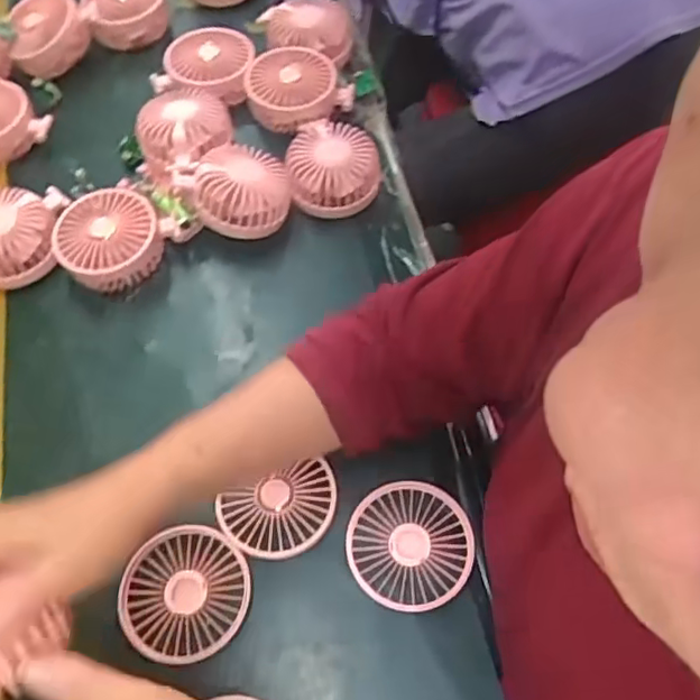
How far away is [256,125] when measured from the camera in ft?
2.19

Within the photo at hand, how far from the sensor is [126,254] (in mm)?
568

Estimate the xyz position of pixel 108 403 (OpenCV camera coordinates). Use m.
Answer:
(-0.195, 0.043, 0.543)

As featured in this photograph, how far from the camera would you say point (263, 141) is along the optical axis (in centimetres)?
67.9

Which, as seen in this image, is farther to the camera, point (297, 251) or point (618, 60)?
point (618, 60)

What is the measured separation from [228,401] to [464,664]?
0.23 meters

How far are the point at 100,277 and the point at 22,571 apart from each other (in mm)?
289

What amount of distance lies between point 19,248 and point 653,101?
2.260 ft

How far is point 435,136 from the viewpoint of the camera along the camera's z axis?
2.689ft

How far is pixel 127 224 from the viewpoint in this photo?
56.9 centimetres

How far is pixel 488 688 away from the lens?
0.44 m

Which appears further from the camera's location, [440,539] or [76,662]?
[440,539]

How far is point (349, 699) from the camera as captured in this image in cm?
43.7

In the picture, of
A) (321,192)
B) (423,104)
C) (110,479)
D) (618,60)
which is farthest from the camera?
(423,104)

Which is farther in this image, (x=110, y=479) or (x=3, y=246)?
(x=3, y=246)

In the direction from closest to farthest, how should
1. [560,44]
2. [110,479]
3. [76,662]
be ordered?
[76,662] → [110,479] → [560,44]

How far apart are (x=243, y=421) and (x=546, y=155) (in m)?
0.59

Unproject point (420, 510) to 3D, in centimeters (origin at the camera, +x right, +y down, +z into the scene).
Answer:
(5.1, 11.7, 49.1)

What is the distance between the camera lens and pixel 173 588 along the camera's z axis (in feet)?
1.53

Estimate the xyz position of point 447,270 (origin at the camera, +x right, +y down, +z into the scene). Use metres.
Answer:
(0.063, -0.052, 0.438)

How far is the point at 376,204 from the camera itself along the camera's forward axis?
24.40 inches

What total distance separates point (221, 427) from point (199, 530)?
11.8 cm

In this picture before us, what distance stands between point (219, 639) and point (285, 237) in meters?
0.34
